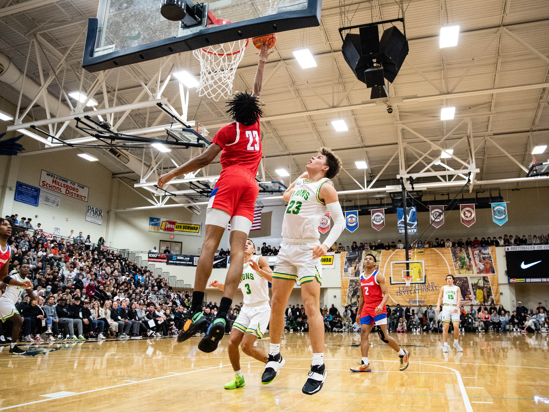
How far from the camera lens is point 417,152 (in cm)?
2093

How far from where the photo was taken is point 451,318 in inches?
396

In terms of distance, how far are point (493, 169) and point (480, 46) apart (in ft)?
40.9

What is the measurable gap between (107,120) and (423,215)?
20662 millimetres

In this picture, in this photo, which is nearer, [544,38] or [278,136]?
[544,38]

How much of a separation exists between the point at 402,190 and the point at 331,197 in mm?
14528

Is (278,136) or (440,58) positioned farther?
(278,136)

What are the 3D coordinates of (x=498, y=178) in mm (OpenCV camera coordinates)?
(14260, -1745, 25448)

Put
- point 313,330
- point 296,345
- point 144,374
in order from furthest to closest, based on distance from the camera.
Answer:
point 296,345
point 144,374
point 313,330

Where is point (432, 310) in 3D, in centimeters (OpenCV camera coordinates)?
(828, 550, 2106)

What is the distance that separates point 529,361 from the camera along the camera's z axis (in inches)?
288

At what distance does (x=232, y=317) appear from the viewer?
20189mm

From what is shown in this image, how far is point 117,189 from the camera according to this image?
26.8 meters

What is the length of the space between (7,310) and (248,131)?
6448 mm

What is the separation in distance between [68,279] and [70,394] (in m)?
12.7

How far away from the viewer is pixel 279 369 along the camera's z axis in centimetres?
596

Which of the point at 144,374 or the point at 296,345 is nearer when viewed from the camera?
the point at 144,374

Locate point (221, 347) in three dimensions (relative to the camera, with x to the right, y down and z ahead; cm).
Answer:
(-139, 370, 1063)

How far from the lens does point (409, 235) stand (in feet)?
87.1

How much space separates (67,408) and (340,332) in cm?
1977

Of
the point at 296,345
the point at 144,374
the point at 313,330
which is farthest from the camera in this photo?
the point at 296,345

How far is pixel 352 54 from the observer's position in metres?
9.41

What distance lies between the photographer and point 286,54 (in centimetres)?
1445
